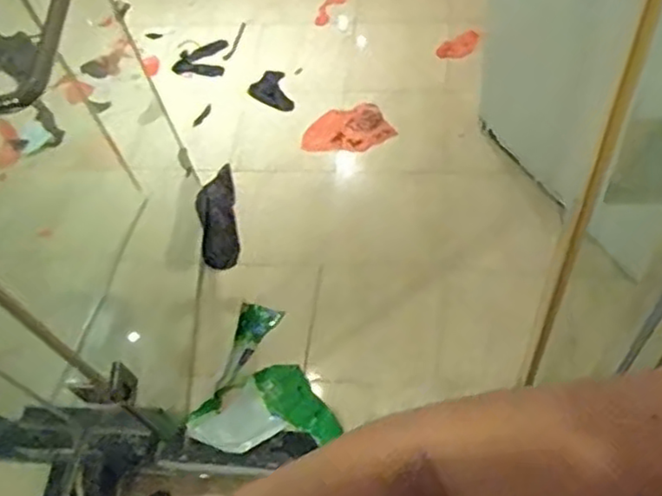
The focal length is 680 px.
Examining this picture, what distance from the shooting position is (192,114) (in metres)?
2.033

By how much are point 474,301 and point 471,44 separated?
2.839ft

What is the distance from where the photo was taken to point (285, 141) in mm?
1945

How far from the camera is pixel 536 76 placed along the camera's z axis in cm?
175.0

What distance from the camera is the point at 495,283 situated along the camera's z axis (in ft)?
5.285

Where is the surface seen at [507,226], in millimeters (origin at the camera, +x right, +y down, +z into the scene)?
(448, -54, 1714)

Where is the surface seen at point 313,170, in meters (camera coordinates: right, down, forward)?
(-0.047, -0.213, 1.875)

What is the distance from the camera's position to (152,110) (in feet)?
6.700

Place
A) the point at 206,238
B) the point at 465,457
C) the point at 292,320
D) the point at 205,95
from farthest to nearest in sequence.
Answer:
the point at 205,95 → the point at 206,238 → the point at 292,320 → the point at 465,457

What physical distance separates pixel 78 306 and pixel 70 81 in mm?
807

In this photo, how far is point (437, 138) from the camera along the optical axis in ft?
6.126

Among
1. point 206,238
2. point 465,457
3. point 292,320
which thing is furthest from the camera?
point 206,238

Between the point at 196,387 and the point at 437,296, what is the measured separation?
597 mm

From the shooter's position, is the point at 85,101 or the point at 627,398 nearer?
the point at 627,398

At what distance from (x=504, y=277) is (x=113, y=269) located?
3.237 ft

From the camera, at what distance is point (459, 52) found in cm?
199.3

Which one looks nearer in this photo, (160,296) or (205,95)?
(160,296)

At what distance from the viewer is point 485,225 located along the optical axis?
1.717 m

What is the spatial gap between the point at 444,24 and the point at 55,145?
48.77 inches

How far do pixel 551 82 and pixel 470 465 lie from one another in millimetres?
1595

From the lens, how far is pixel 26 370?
181.1 cm

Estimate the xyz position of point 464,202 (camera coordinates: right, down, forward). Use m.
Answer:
(0.348, -0.119, 1.763)

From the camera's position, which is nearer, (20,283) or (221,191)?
(20,283)
